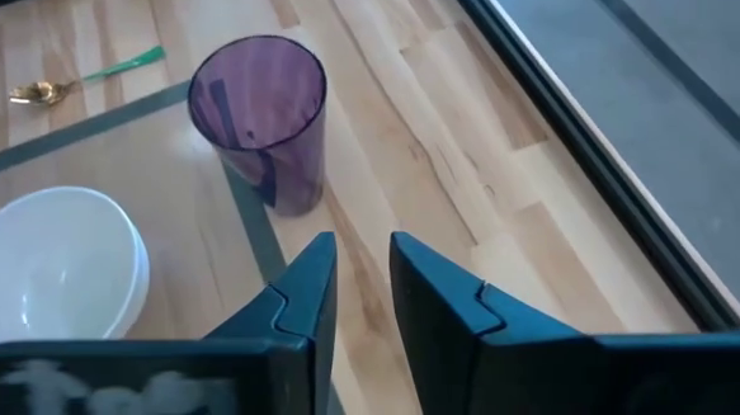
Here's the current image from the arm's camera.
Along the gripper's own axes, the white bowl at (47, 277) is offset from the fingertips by 10.1 inches to the left, 5.7 inches down and 8.2 inches forward.
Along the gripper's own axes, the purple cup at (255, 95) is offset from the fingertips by 2.7 inches to the left, 0.3 inches up and 8.7 inches forward.
